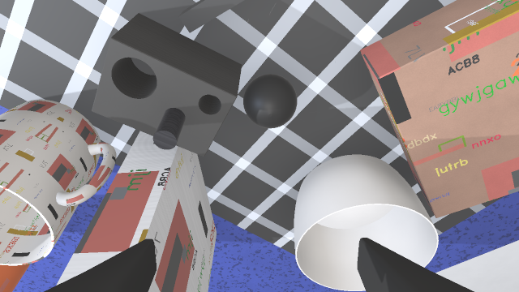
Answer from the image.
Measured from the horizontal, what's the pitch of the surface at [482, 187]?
0 degrees
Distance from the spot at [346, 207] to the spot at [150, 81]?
17.8 centimetres
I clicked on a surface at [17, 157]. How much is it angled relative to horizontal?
89 degrees
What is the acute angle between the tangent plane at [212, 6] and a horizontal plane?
0 degrees
